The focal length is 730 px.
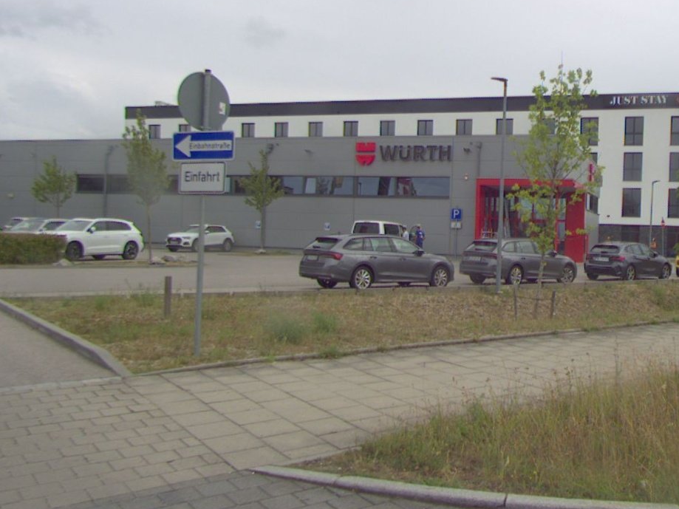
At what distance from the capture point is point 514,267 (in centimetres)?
2197

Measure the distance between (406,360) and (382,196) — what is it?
3483 cm

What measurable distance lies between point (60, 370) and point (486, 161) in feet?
113

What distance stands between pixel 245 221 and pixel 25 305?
1292 inches

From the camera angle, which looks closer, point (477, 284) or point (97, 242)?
point (477, 284)

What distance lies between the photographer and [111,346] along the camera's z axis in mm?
8587

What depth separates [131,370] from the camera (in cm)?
723

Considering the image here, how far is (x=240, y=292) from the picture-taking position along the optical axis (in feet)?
56.4

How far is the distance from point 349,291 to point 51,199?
131 ft

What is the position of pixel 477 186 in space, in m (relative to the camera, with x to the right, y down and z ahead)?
(7.48, -3.53, 39.03)

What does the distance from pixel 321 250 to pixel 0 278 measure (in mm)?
8543

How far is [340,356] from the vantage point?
7.98 m

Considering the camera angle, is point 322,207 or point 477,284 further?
point 322,207

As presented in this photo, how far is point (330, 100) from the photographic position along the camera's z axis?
77.1 m

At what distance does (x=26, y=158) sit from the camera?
178 ft

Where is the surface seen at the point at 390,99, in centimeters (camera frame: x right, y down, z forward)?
(525, -1514, 7433)

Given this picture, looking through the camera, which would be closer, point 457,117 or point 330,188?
point 330,188

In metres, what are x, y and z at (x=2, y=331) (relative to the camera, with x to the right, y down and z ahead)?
(-4.18, 0.93, 10.14)

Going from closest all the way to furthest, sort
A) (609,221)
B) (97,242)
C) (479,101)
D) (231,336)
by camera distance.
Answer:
(231,336) < (97,242) < (609,221) < (479,101)

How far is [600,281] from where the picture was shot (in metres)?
23.9

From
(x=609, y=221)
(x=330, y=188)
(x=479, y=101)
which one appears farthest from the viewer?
(x=479, y=101)

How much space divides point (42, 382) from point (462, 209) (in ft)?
113

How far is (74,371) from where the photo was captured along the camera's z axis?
728 centimetres
